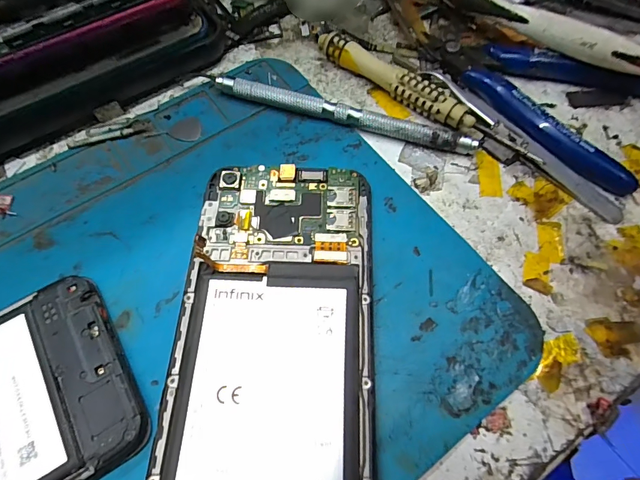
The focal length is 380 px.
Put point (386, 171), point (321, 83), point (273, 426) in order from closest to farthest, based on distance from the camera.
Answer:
point (273, 426) → point (386, 171) → point (321, 83)

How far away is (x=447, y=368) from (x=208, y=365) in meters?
0.085

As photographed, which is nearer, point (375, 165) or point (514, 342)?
point (514, 342)

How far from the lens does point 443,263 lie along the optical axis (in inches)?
6.18

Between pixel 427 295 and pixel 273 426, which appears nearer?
pixel 273 426

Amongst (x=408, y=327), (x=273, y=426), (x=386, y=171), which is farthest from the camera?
(x=386, y=171)

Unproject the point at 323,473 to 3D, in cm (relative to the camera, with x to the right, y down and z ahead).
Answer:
(0.1, 7.3, 11.8)

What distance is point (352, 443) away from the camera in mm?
122

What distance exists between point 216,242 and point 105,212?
57 millimetres

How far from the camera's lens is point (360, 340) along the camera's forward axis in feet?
0.449

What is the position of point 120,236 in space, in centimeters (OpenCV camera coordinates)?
(-8.7, -0.1, 16.5)

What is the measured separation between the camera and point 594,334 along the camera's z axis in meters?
0.144

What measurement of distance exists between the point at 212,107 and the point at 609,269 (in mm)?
194

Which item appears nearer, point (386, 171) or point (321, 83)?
point (386, 171)

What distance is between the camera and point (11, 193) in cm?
17.4

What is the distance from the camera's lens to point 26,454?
4.78 inches

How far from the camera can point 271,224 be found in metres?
0.157

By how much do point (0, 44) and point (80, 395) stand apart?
0.436 feet

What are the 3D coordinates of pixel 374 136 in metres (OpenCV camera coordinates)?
(0.027, -0.051, 0.186)

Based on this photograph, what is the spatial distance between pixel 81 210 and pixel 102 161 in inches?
1.07

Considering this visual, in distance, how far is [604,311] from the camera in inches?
5.81

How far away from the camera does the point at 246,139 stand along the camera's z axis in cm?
18.6

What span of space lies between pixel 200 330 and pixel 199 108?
0.380 ft
